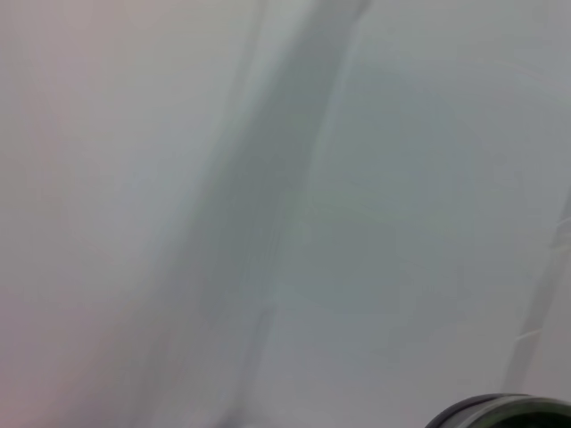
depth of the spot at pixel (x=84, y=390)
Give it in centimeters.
About 46 centimeters.

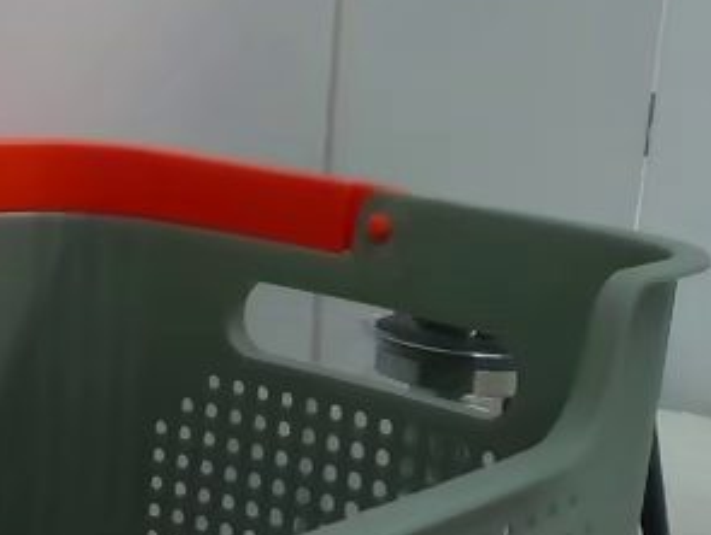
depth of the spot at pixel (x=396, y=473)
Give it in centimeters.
About 46 centimeters.

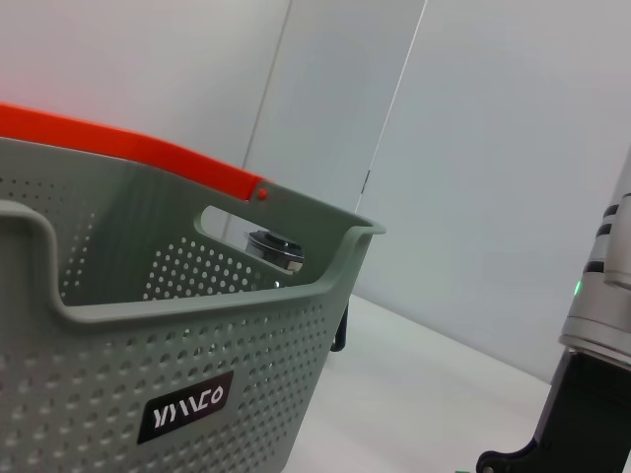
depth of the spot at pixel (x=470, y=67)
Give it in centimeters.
About 93 centimeters.

